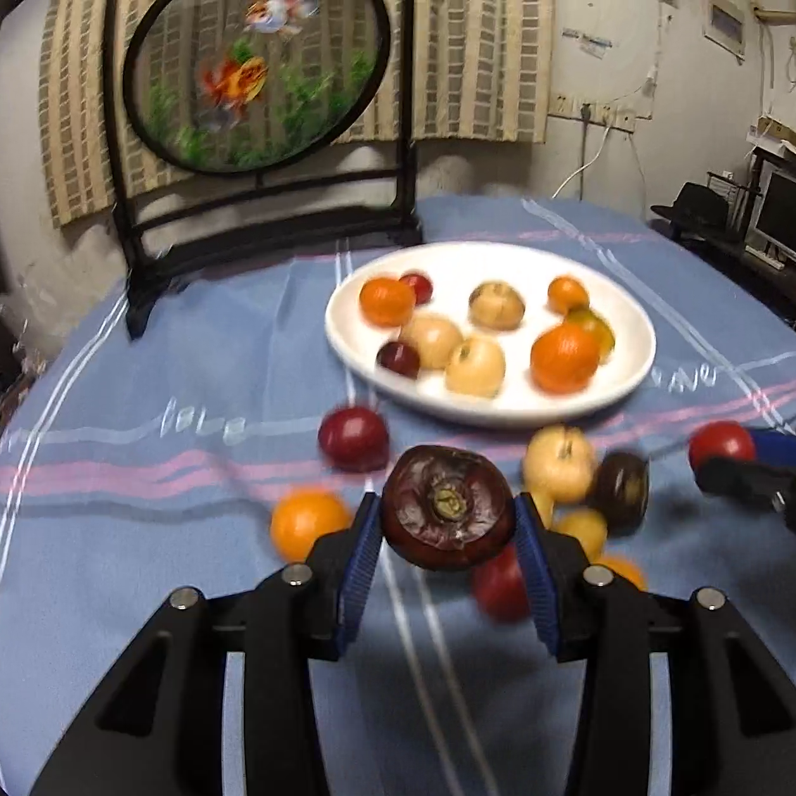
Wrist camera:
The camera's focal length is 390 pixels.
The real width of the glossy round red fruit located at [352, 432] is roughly 1.5 inches.
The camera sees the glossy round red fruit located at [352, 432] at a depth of 7.6 inches.
